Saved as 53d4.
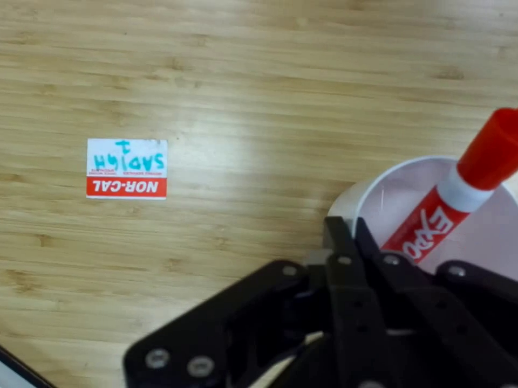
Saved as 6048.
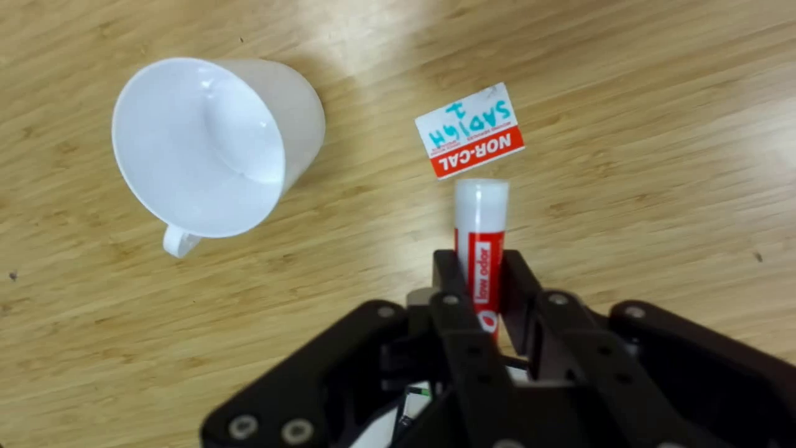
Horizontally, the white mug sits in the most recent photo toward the left.
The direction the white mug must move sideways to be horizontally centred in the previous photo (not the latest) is left.
